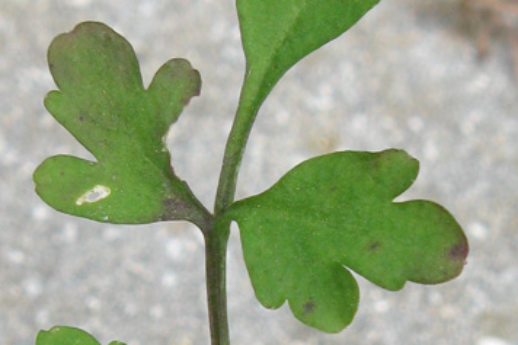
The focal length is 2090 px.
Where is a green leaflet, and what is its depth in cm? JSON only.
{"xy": [344, 235], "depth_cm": 11.6}
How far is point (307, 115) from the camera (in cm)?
21.8
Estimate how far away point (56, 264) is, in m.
0.203
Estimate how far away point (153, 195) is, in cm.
11.9
